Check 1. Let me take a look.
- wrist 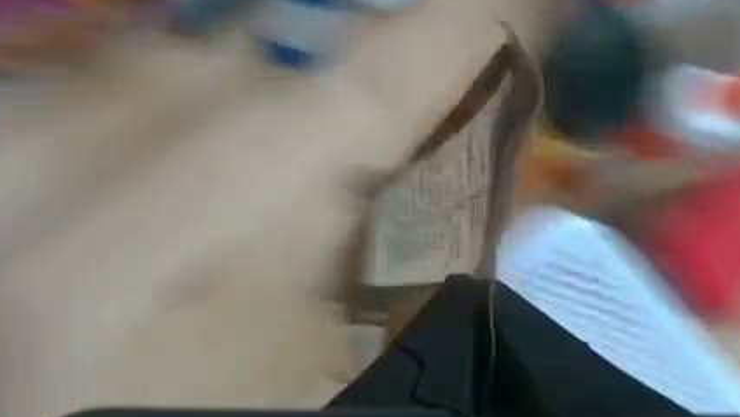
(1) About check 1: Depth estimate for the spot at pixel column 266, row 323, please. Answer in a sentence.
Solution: The estimated depth of the spot at pixel column 266, row 323 from the camera is 24.8cm.
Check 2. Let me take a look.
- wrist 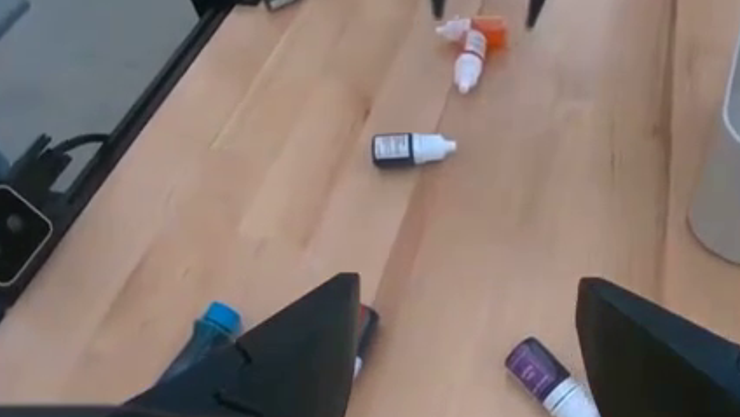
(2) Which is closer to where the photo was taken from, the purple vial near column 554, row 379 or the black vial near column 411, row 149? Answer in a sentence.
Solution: Of the purple vial near column 554, row 379 and the black vial near column 411, row 149, the shallower in depth is the purple vial.
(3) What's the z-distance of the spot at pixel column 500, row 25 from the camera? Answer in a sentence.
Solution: The distance between the lens and the spot at pixel column 500, row 25 is 37.6cm.
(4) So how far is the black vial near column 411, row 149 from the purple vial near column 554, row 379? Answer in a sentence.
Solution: The straight-line distance between the black vial near column 411, row 149 and the purple vial near column 554, row 379 is 15.0cm.
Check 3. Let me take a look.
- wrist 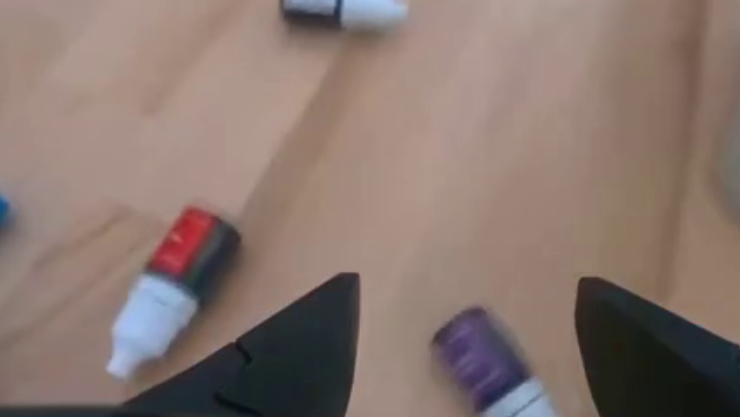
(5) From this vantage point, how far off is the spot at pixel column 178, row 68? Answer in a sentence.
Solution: The spot at pixel column 178, row 68 lies at roughly 21.8cm from the camera.
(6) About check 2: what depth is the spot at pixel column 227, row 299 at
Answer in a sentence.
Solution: Seen from the camera, the spot at pixel column 227, row 299 lies at a depth of 30.8cm.
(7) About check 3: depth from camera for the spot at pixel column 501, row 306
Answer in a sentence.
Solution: The camera's distance to the spot at pixel column 501, row 306 comes out to 17.2cm.
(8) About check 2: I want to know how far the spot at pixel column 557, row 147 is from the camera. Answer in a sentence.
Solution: The depth at the spot at pixel column 557, row 147 is 32.6cm.
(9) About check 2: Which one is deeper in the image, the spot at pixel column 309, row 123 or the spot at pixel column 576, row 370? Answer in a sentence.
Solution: For the spot at pixel column 576, row 370 versus the spot at pixel column 309, row 123, the deeper object is the spot at pixel column 309, row 123.
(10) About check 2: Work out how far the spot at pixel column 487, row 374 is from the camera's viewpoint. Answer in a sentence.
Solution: The spot at pixel column 487, row 374 sits 25.7cm from the camera.
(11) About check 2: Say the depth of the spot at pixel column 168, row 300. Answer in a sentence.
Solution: From the lens, the spot at pixel column 168, row 300 is about 31.4cm away.
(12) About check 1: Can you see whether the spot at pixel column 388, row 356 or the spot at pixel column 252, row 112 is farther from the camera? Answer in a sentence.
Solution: Looking at the spot at pixel column 388, row 356 and the spot at pixel column 252, row 112, the one further back is the spot at pixel column 252, row 112.
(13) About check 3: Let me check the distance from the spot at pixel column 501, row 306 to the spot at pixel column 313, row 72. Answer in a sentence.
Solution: Going straight from the spot at pixel column 501, row 306 to the spot at pixel column 313, row 72 covers 11.2cm.
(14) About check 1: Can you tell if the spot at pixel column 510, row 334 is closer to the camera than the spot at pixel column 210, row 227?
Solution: yes
